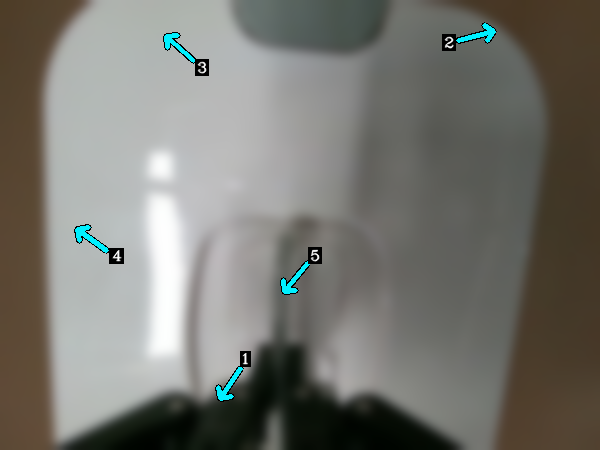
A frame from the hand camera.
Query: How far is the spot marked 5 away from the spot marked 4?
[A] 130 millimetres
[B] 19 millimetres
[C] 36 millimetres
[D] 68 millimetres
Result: A
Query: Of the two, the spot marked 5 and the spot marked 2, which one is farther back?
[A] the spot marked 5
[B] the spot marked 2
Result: B
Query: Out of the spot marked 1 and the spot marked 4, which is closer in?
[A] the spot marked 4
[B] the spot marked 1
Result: B
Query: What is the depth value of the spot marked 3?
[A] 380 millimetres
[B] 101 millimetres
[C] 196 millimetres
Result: C
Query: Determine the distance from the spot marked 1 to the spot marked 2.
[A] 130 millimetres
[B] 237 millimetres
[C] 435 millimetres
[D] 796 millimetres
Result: B
